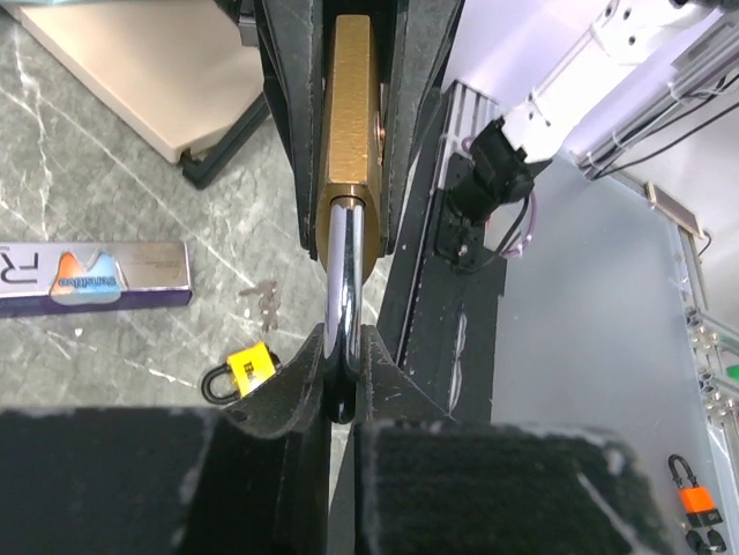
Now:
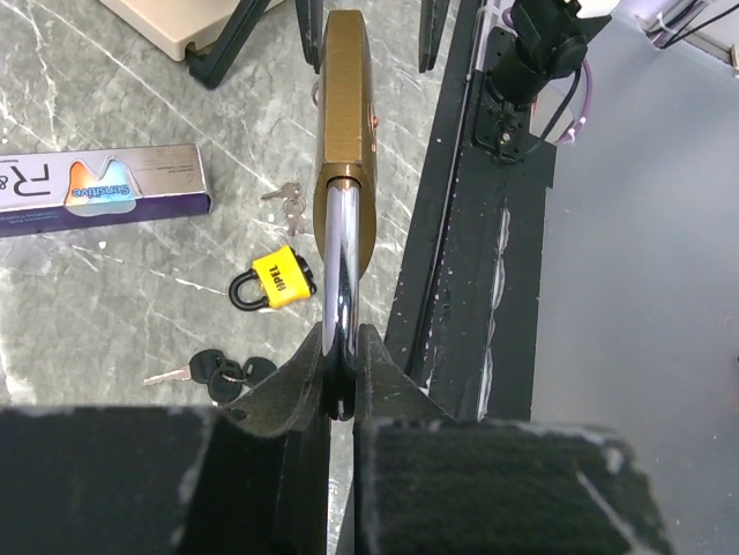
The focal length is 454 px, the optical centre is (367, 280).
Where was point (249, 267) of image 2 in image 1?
[224, 362]
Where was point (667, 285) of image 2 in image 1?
[604, 389]
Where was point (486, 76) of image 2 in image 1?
[447, 194]
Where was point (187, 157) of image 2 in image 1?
[175, 254]
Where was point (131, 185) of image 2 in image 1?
[117, 277]
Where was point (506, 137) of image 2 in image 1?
[464, 249]
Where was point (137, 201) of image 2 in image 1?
[122, 293]
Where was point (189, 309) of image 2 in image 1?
[160, 401]
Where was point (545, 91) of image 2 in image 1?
[498, 212]
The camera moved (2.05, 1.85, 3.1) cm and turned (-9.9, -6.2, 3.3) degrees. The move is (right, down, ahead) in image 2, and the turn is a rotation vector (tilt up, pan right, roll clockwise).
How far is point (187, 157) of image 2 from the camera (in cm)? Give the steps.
Same point in image 1: (175, 254)
Lens distortion: small
Corrected for the turn = (175, 254) rotated by (9.9, 6.2, -3.3) degrees = (224, 186)
Shift in x = 224 - 187 = 37 px
Pixels from centre = 224 - 367 = -143 px
Depth = (focal length × move right - pixels from centre × move ahead) / shift = (454 × 2.05 - (-143) × 3.1) / 37 = (930.7 - (-443.3)) / 37 = 1374 / 37 = 37.1 cm
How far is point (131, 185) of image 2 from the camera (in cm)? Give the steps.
Same point in image 1: (117, 277)
Lens distortion: small
Corrected for the turn = (117, 277) rotated by (9.9, 6.2, -3.3) degrees = (173, 212)
Shift in x = 173 - 131 = 42 px
Pixels from centre = 173 - 367 = -194 px
Depth = (focal length × move right - pixels from centre × move ahead) / shift = (454 × 2.05 - (-194) × 3.1) / 42 = (930.7 - (-601.4)) / 42 = 1532.1 / 42 = 36.5 cm
